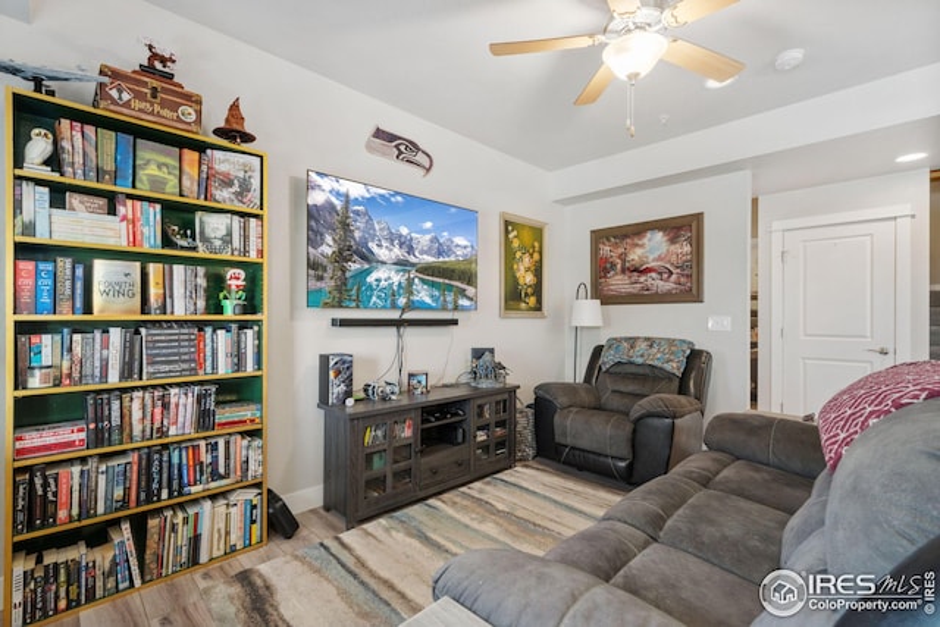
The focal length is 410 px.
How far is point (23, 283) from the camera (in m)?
1.567
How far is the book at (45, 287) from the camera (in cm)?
160.6
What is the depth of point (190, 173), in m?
1.963
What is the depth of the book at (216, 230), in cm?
202.7
